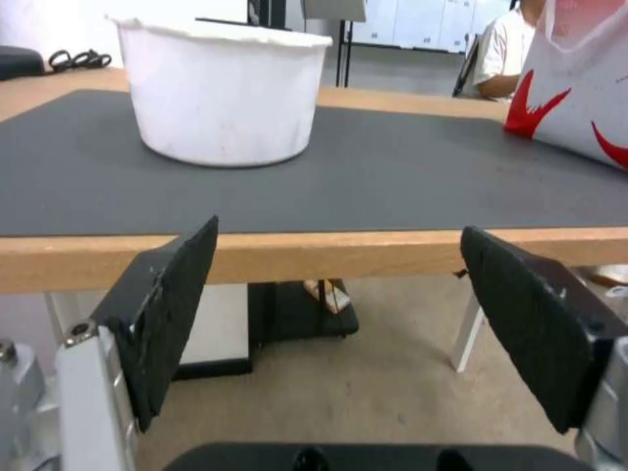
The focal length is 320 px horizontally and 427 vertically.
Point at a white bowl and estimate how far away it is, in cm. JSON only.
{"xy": [223, 93], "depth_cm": 27.6}
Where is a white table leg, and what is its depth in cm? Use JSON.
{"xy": [463, 337], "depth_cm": 124.0}
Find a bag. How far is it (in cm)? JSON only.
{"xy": [570, 100], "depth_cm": 47.2}
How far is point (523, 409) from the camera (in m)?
1.17
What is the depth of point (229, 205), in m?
0.26
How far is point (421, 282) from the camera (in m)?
1.71
